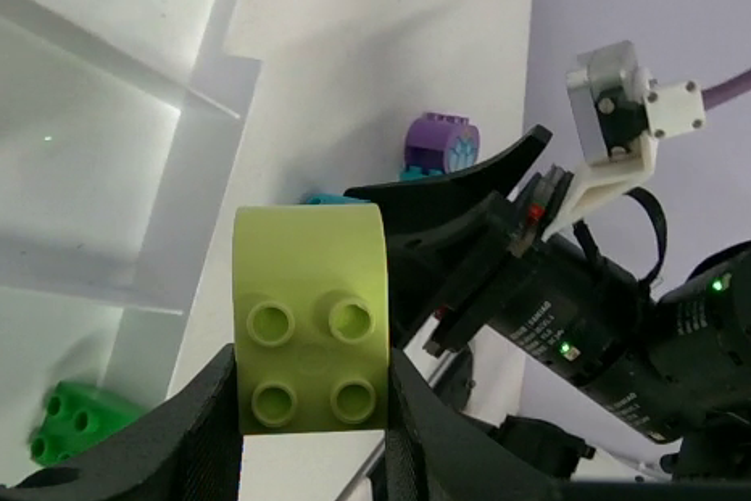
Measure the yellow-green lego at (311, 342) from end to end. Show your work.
Actual size ≈ 4.8 cm
Opposite edges: (307, 206), (315, 430)
Size in the image = √((315 - 307)² + (430 - 206)²) = 224 px
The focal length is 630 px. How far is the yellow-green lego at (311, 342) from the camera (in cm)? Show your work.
Depth = focal length × actual size / size in the image = 630 × 4.8 / 224 = 13.5 cm
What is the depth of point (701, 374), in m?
0.245
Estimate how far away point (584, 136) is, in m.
0.244
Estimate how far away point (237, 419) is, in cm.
12.5
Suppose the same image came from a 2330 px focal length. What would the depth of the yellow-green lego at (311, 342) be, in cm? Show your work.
Depth = focal length × actual size / size in the image = 2330 × 4.8 / 224 = 49.9 cm
